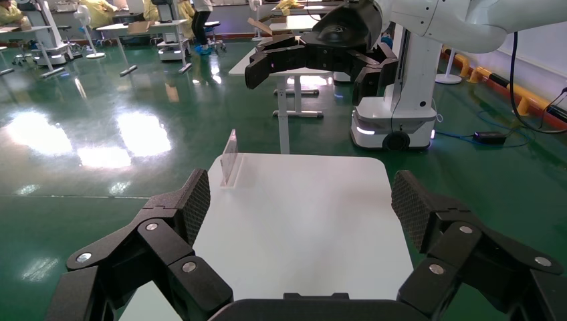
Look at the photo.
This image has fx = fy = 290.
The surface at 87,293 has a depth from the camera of 7.9 centimeters.
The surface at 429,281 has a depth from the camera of 8.0 centimeters.
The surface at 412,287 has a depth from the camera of 7.8 centimeters.
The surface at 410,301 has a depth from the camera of 7.4 centimeters.
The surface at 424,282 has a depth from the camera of 8.0 centimeters.
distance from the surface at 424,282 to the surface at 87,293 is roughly 9.2 centimeters
